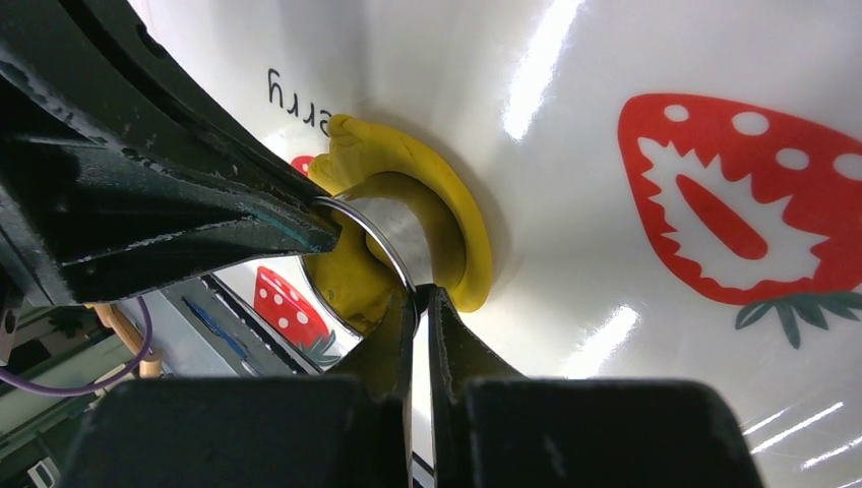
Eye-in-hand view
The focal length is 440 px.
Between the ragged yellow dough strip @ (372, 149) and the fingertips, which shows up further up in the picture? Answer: The ragged yellow dough strip @ (372, 149) is further up in the picture.
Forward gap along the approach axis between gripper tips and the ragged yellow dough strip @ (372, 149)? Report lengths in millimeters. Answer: Around 42 mm forward.
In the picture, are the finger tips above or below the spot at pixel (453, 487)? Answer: The finger tips appear above the spot at pixel (453, 487) in the picture.
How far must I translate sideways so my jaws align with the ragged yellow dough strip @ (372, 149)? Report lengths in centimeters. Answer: Roughly 1.9 cm to the left.
